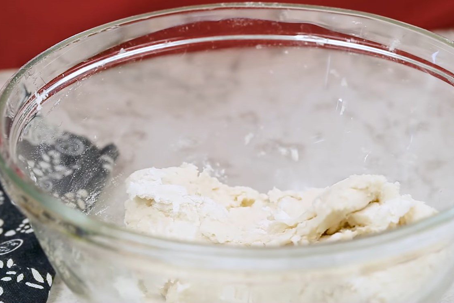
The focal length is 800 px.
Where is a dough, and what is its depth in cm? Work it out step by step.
Position in the image: (276, 227)
Endpoints: (125, 222), (442, 253)
Span in pixels = √((442 − 125)² + (253 − 222)²) = 319 px
Actual span ≈ 13.8 cm
Depth = focal length × actual span / span in pixels = 800 × 13.8 / 319 = 34.6 cm
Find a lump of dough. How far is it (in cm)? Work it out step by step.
Position in the image: (262, 212)
Endpoints: (125, 206), (434, 212)
Span in pixels = √((434 − 125)² + (212 − 206)²) = 309 px
Actual span ≈ 14.7 cm
Depth = focal length × actual span / span in pixels = 800 × 14.7 / 309 = 38.1 cm
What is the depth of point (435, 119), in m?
0.42
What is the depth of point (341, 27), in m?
0.43
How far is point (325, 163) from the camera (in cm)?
44.9
